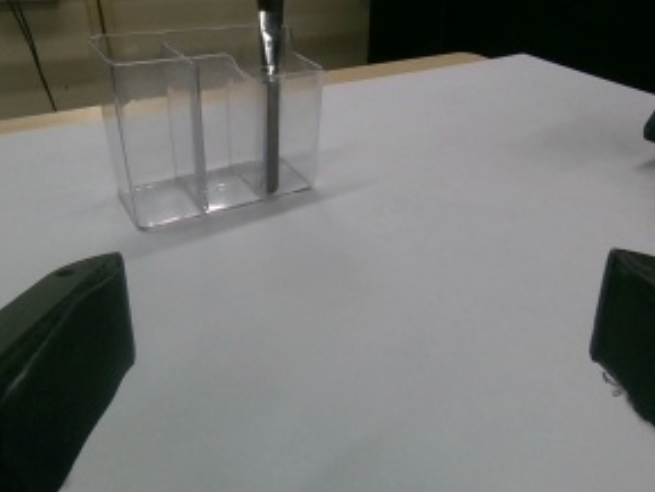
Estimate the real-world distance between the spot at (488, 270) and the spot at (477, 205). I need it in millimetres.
78

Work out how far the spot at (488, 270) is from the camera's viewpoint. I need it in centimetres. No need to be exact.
29

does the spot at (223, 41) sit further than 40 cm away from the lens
No

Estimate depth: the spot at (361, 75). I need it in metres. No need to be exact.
0.65

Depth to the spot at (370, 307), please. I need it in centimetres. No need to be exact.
26

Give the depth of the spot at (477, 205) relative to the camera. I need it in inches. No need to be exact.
14

